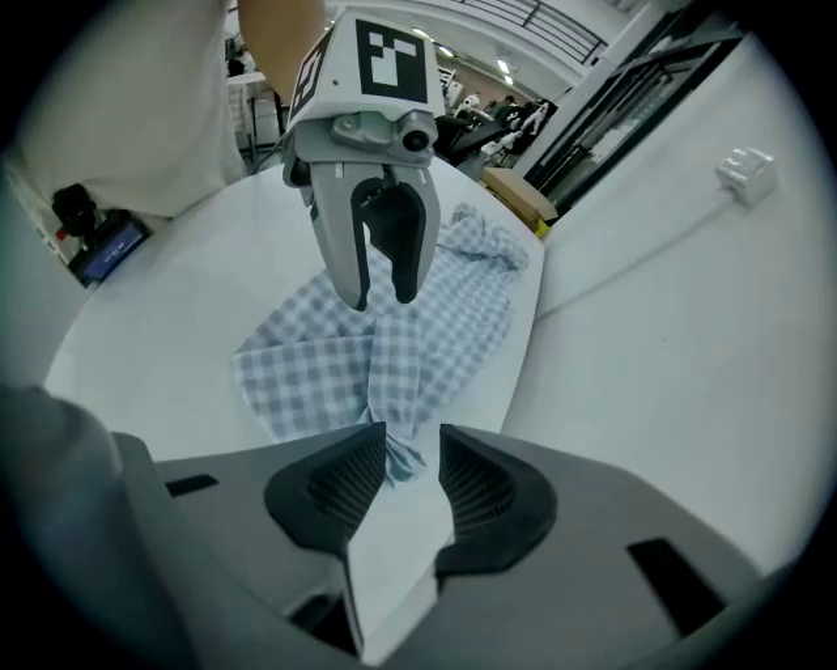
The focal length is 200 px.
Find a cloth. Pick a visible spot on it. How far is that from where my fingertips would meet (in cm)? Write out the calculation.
Where the fingertips would meet: at (402, 422), depth: about 10.7 cm
Cloth: at (323, 367), depth: about 19.0 cm
Forward = object depth - fingertip depth = 19.0 - 10.7 = 8.3 cm
Right of the fingertips: about -8.6 cm
Down from the fingertips: about -1.5 cm
Total distance = sqrt(forward^2 + right^2 + down^2) = sqrt(8.3^2 + (-8.6)^2 + (-1.5)^2) = 12.0 cm
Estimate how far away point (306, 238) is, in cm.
24.4
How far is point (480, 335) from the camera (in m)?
0.279
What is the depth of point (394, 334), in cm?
23.0
